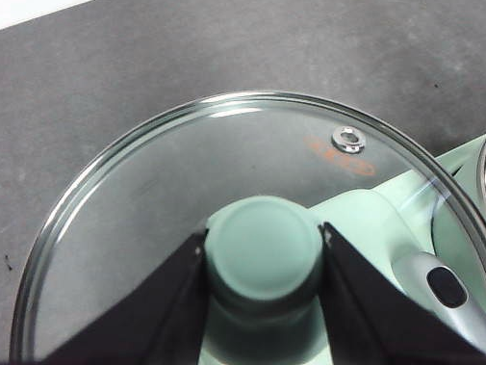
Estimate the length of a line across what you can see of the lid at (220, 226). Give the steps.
Real span ≈ 15.5 cm
Opposite edges: (44, 225), (485, 229)
Span in pixels = √((485 - 44)² + (229 - 225)²) = 441 px
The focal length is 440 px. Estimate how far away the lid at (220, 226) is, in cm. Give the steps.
Distance = focal length · real span / span in pixels = 440 · 15.5 / 441 = 15.5 cm
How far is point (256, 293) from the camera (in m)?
0.098
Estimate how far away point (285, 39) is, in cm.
51.4
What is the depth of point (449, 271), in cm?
24.8
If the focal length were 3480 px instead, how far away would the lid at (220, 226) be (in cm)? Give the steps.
Distance = focal length · real span / span in pixels = 3480 · 15.5 / 441 = 122.3 cm
